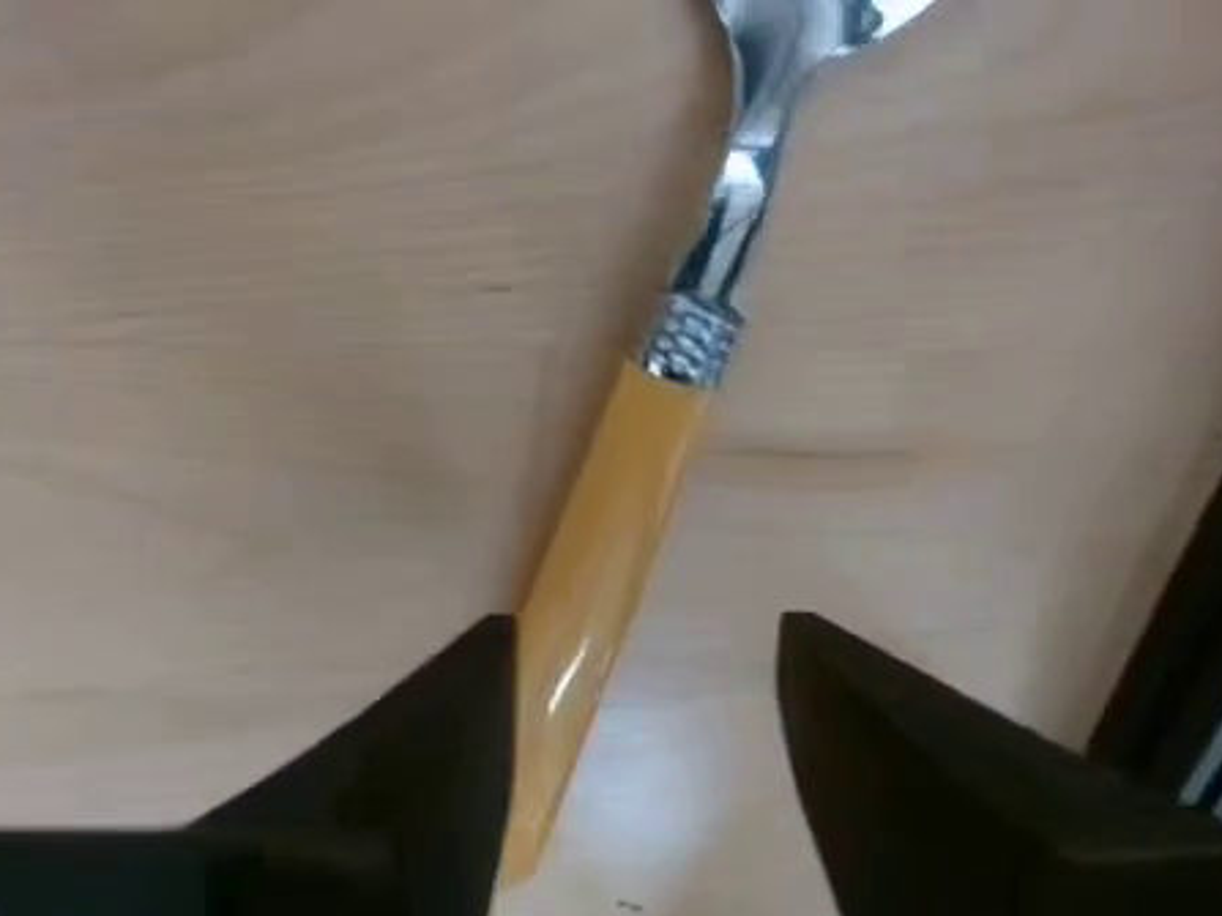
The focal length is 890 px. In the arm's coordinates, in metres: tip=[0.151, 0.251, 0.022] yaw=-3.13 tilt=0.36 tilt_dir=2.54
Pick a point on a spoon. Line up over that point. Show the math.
Spoon: at (643, 449)
Spot straight below the gripper: (595, 561)
Gap right in the picture ≈ 0.007 m
Gap up in the picture ≈ 0.016 m
Picture right, in the arm's axes = (cos(yaw), sin(yaw)) = (cos(-3.13), sin(-3.13)) = (-1.000, -0.012)
Picture up, in the arm's axes = (-sin(yaw), cos(yaw)) = (0.012, -1.000)
Move = gap right × picture right + gap up × picture up = 0.007 × (-1.000, -0.012) + 0.016 × (0.012, -1.000) = (-0.007, -0.016) m
Target = tip + move = (0.151, 0.251) + (-0.007, -0.016) = (0.144, 0.235) m
Distance to move = √((-0.007)² + (-0.016)²) = 0.017 m
Lined up before the move (within 0.02 m)? 0.017 < 0.02, so yes
